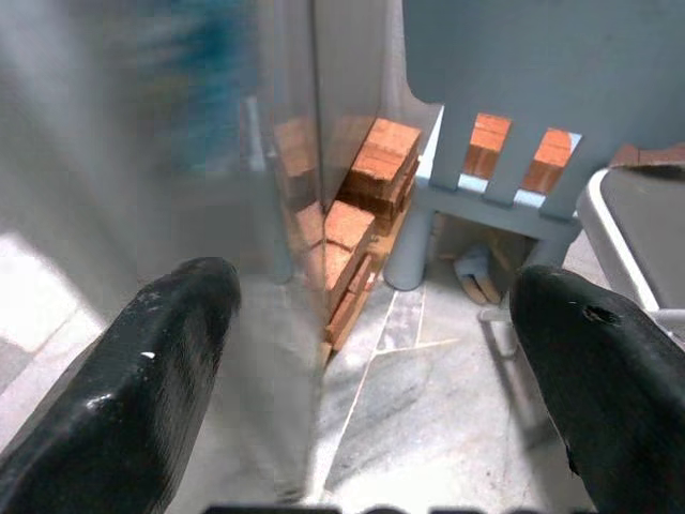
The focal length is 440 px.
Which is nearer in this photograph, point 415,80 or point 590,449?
point 590,449

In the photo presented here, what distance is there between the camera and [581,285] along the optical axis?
81 mm

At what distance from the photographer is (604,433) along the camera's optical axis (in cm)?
6.9

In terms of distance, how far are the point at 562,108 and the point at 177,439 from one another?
1.925ft

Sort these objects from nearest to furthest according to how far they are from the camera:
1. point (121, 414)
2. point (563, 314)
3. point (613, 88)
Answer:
1. point (121, 414)
2. point (563, 314)
3. point (613, 88)

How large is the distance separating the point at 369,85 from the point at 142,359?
0.876 metres

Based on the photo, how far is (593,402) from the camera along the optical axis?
0.233 feet

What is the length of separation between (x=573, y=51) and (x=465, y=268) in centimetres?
52.9

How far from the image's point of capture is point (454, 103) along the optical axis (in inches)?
23.02

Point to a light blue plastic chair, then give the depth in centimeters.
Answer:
(534,87), 51.8 centimeters

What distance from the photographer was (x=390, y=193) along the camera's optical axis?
36.07 inches

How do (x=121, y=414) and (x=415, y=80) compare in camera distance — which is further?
(x=415, y=80)

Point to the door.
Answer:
(162, 162)

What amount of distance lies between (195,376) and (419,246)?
0.809 m

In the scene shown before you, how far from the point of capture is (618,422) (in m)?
0.065

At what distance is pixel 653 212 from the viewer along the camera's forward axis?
1.713 ft

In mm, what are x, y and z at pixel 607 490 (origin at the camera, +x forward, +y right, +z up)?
(69, 42, -37)

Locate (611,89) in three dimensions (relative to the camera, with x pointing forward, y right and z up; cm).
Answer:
(48.5, 30.2, 19.5)

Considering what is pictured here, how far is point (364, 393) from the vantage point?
81.6 cm
